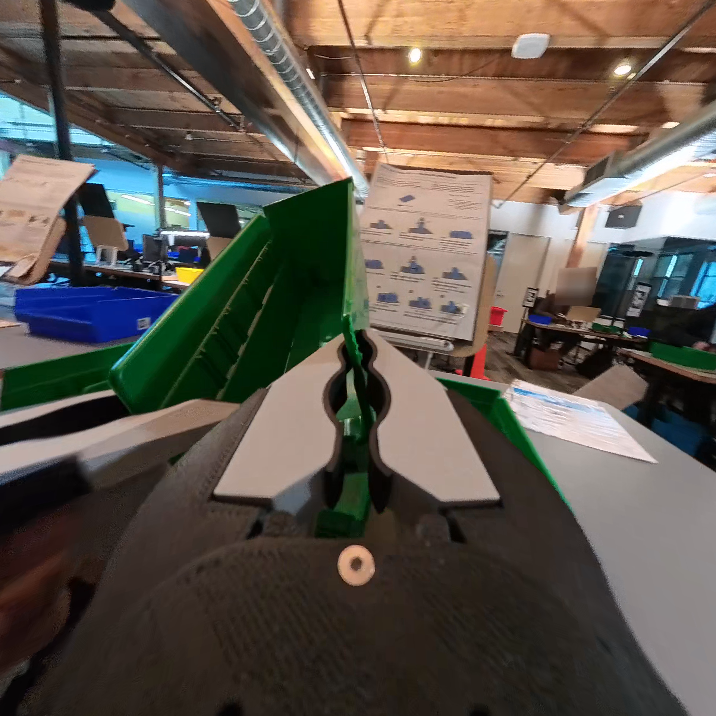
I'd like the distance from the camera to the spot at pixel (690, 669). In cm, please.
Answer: It's roughly 22.6 centimeters from the lens.
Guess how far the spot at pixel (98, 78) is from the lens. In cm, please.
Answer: Around 453.4 centimeters.
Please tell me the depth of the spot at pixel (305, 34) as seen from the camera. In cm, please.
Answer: I'd say 288.0 centimeters.
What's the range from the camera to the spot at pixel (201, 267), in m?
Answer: Depth: 3.023 meters.
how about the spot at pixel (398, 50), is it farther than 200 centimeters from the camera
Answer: Yes
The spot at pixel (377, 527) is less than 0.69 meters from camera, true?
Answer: Yes
